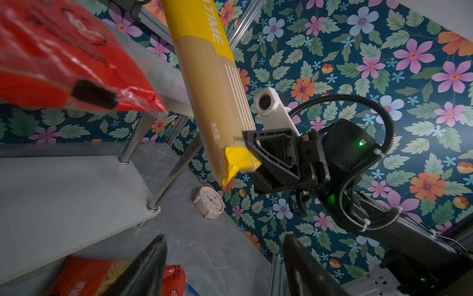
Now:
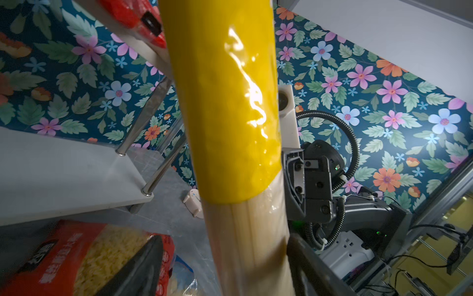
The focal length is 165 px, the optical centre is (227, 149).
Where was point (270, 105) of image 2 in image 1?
moved
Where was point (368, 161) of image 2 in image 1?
[406, 164]
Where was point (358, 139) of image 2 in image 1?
[397, 137]
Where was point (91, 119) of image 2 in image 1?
[91, 121]
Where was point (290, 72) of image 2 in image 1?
[318, 50]
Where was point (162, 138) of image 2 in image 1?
[171, 129]
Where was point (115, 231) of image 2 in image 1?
[117, 268]
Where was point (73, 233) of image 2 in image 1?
[73, 277]
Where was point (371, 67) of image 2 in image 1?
[429, 43]
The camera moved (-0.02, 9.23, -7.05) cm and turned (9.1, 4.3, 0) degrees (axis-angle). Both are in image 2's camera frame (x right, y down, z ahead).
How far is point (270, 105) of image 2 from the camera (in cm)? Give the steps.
Same point in image 1: it moved, so can't triangulate
Depth by eye ≈ 6.9 cm
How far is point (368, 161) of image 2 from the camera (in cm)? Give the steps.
Same point in image 1: (406, 164)
Lens distortion: small
With the camera's turn undone = (406, 164) rotated by (-9.1, -4.3, 0) degrees = (385, 189)
Parallax in y = 189 - 161 = 28 px
Pixels from centre = 189 - 149 = 40 px
Depth = (focal length · move down - pixels from centre · move ahead) / parallax = (165 · 9.23 - 40 · (-7.05)) / 28 = (1522.95 - (-282)) / 28 = 1804.95 / 28 = 64.5 cm
